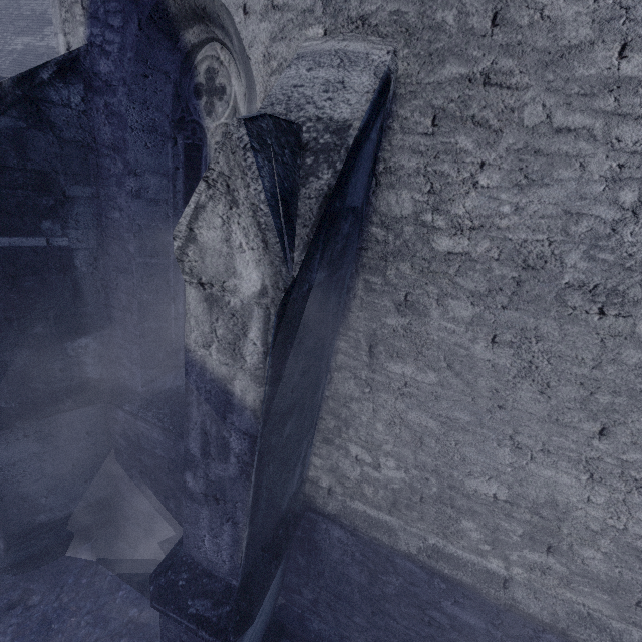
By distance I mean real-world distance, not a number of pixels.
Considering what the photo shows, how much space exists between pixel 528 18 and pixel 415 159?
0.82m

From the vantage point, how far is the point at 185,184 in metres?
3.20

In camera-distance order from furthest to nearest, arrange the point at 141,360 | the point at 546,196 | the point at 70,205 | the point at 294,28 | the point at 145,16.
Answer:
the point at 141,360, the point at 70,205, the point at 145,16, the point at 294,28, the point at 546,196

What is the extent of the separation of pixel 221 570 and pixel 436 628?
2274mm

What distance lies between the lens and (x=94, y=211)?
3.30 metres

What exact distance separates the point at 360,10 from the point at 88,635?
656cm

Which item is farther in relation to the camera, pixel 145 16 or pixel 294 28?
pixel 145 16

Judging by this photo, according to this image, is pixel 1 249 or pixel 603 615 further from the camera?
pixel 1 249

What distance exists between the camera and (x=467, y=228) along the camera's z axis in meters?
2.08

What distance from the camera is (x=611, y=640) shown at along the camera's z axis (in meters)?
2.45

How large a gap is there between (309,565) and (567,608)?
7.62 ft

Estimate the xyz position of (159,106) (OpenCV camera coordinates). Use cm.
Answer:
(-145, -193, 289)

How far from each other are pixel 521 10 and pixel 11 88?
3.69 meters

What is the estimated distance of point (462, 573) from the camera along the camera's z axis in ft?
9.08

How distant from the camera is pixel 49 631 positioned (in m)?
3.73

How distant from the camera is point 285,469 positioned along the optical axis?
2.51 metres

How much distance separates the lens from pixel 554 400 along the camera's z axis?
219 cm

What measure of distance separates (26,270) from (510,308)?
14.0 feet

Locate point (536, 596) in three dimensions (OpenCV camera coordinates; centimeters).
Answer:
(176, 225, 262)

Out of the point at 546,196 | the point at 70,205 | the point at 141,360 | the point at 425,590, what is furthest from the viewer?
the point at 141,360

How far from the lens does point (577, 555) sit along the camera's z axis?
246 centimetres

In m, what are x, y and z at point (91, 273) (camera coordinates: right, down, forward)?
(-2.50, -0.52, 3.50)

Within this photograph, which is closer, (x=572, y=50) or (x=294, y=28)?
(x=572, y=50)
